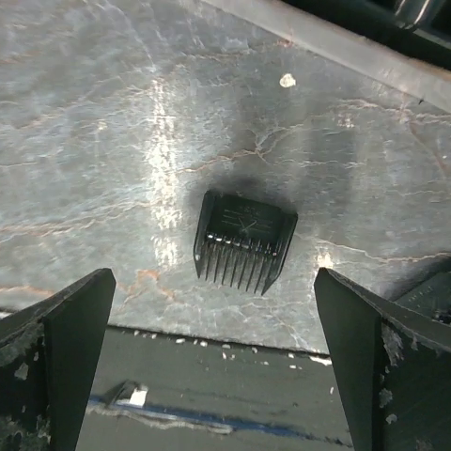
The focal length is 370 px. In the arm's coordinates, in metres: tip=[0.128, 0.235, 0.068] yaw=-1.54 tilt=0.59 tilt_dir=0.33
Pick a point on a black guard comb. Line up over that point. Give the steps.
Black guard comb: pixel (244, 234)
Where the gripper would land: (232, 240)
Offset right in the image ≈ 0.006 m
Offset up in the image ≈ 0.004 m
Image right, in the arm's axes = (cos(yaw), sin(yaw)) = (cos(-1.54), sin(-1.54)) = (0.031, -1.000)
Image up, in the arm's axes = (-sin(yaw), cos(yaw)) = (1.000, 0.031)
Move = offset right · image right + offset up · image up = 0.006 · (0.031, -1.000) + 0.004 · (1.000, 0.031) = (0.004, -0.006) m
Target = tip + move = (0.128, 0.235) + (0.004, -0.006) = (0.132, 0.229) m
Distance to move = √(0.004² + (-0.006)²) = 0.007 m
Lined up before the move (within 0.02 m)? 0.007 < 0.02, so yes
